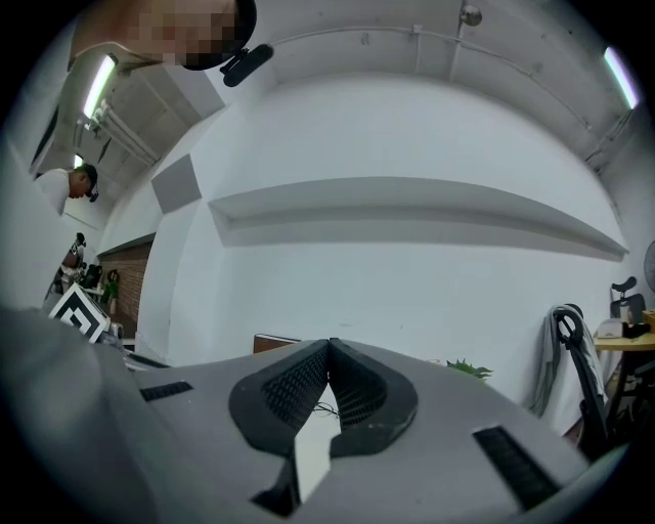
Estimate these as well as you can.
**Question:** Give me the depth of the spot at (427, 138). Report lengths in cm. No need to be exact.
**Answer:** Around 44 cm.

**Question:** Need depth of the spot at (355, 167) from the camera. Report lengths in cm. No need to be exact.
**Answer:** Roughly 44 cm from the viewpoint.

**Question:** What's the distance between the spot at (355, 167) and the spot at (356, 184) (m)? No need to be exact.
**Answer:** Looks like 0.06 m.

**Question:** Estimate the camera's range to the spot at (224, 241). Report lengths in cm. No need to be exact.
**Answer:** The spot at (224, 241) sits about 64 cm away.

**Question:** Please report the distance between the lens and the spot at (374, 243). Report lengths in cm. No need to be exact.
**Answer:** The spot at (374, 243) sits about 52 cm away.

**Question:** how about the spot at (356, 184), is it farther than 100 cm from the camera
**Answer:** no

